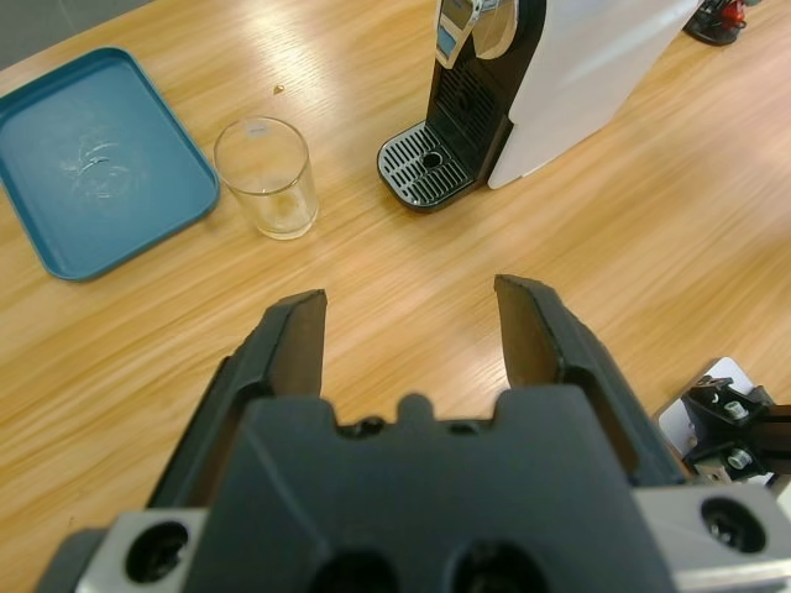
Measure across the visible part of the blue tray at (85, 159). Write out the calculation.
Actual span ~ 17.4 cm
Edges: (13, 207), (176, 117)
Span in pixels = sqrt((176 - 13)**2 + (207 - 117)**2) = 186 px
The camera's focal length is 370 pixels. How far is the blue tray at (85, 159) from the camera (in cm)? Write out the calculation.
Depth = focal length * actual span / span in pixels = 370 * 17.4 / 186 = 34.6 cm
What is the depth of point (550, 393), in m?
0.06
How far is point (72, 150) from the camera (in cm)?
35.9
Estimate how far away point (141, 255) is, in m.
0.34
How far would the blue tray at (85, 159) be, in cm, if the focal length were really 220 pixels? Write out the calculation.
Depth = focal length * actual span / span in pixels = 220 * 17.4 / 186 = 20.6 cm
